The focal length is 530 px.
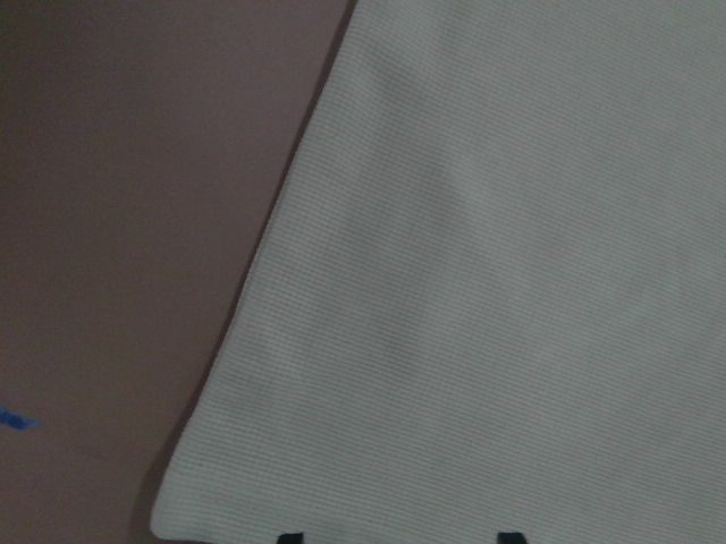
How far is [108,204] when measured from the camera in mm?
190

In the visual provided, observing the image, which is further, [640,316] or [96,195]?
[640,316]

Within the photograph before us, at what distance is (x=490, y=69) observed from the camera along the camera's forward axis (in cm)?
20.9

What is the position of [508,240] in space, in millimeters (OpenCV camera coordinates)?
(58, -14, 212)

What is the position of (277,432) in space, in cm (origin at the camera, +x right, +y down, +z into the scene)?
(-3.3, 6.0, 20.1)

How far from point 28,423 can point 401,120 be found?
17.7 centimetres

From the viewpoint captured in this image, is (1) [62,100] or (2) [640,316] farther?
(2) [640,316]

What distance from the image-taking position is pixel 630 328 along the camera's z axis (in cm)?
22.3

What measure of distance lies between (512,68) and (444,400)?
5.34 inches

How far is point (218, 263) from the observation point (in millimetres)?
197

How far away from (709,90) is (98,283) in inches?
10.22

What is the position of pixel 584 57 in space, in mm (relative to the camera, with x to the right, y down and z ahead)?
(90, -89, 215)

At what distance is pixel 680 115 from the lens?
0.730ft

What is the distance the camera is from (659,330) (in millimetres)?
225

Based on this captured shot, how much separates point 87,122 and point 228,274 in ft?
0.239

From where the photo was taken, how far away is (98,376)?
0.631 feet

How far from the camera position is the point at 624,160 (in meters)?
0.219

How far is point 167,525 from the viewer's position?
0.631 feet

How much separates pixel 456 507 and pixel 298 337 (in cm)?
9.5

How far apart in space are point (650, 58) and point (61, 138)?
23.3cm
